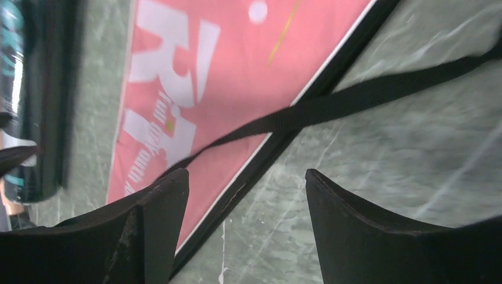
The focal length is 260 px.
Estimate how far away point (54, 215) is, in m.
0.478
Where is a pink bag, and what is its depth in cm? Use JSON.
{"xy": [229, 57], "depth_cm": 20.8}
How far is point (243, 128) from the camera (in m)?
0.217
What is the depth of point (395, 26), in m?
0.159
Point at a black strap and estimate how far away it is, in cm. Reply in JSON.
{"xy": [384, 89], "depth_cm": 16.9}
